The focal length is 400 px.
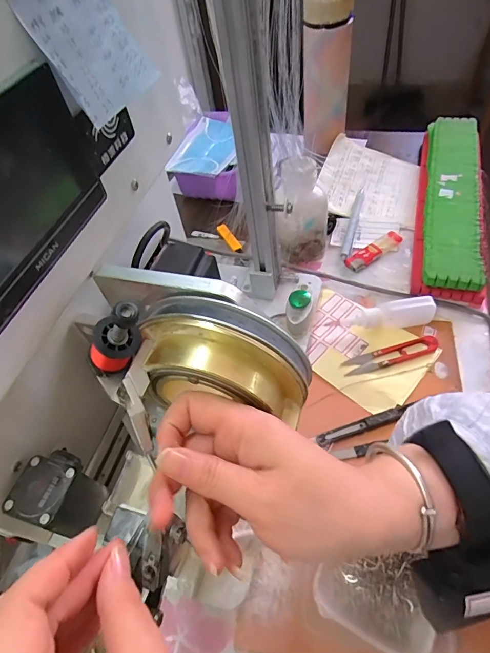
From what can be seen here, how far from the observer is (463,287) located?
43.7 cm

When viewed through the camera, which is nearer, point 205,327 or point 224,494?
point 224,494

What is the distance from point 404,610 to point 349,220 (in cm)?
44.5

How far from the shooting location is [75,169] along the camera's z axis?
24.1 cm

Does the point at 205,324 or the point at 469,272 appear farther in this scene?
the point at 469,272

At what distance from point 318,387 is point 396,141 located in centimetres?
47.9

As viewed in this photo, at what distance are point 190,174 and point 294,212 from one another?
0.627 ft

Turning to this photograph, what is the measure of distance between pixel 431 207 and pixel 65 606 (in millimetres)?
532

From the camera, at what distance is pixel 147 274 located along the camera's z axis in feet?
0.809

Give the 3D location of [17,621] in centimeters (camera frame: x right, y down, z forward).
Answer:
(-8.0, 10.3, 13.9)

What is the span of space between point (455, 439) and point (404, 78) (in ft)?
6.281

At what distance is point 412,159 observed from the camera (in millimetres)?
614

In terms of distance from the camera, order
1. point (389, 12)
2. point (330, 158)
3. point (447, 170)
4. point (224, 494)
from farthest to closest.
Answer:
1. point (389, 12)
2. point (330, 158)
3. point (447, 170)
4. point (224, 494)

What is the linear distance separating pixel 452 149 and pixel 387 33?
48.67 inches

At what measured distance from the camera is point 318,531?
0.190 meters

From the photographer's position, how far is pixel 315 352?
0.436 m

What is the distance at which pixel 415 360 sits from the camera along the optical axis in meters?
0.415

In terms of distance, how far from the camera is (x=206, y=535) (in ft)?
0.662

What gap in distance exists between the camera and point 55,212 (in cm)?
23.3

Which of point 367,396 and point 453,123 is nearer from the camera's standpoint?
point 367,396

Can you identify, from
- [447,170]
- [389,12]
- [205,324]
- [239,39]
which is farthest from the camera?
[389,12]

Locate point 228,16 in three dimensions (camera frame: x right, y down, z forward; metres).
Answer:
(-0.011, -0.202, 0.259)

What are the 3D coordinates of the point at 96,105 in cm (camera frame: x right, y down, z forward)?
(-9.0, -13.5, 24.2)
